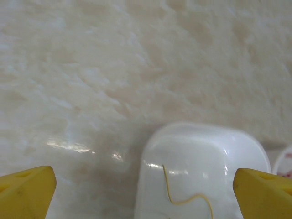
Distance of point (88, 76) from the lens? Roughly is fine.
About 0.26m
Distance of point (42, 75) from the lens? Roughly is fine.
About 0.25m
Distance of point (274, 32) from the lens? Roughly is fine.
About 0.35m
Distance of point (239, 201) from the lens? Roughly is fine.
About 0.09m
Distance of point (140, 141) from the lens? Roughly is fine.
About 0.26m
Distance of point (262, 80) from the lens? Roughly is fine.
About 0.33m
